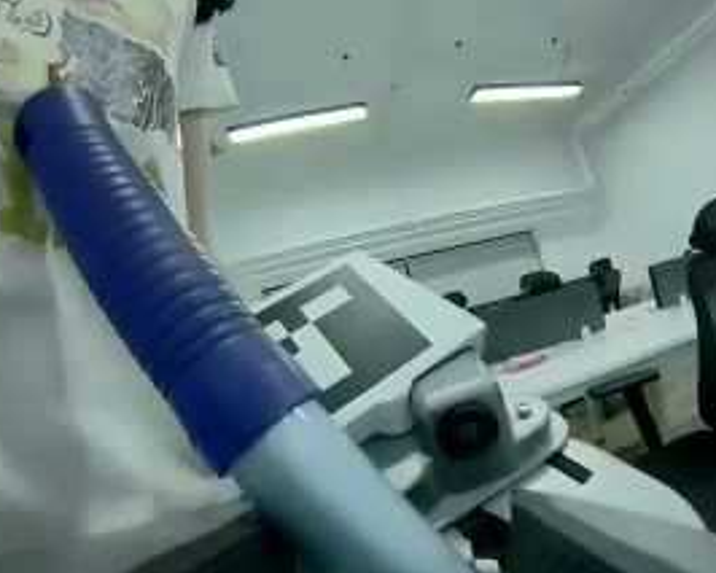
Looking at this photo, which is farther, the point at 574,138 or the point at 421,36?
the point at 574,138

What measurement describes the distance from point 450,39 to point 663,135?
8.887ft

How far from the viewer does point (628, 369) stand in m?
1.191

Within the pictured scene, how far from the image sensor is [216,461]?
10.1 cm

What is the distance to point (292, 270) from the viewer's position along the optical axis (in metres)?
5.101

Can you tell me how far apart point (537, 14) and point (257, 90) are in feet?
9.814

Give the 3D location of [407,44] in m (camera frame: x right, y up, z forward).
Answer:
(0.464, 2.468, 3.776)

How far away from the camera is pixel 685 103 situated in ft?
11.165

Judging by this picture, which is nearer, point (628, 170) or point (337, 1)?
point (337, 1)

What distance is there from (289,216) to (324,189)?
560mm

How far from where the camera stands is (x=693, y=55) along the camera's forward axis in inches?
122.32

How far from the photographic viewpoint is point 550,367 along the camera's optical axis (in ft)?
4.775

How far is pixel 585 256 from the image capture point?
5342 mm

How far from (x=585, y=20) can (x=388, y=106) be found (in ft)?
8.155

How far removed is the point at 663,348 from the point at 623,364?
19.1 centimetres

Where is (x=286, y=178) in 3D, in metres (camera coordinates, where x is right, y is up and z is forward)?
(-0.922, 1.377, 5.129)

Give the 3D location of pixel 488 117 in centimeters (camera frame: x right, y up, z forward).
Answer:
(175.3, 234.8, 517.4)

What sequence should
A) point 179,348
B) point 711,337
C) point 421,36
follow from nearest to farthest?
point 179,348 → point 711,337 → point 421,36

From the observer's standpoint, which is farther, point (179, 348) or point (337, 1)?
point (337, 1)

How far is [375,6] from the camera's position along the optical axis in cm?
320.0

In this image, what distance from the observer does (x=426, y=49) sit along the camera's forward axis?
153.44 inches

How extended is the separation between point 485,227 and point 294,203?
2.506 m

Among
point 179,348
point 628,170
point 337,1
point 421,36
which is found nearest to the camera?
point 179,348
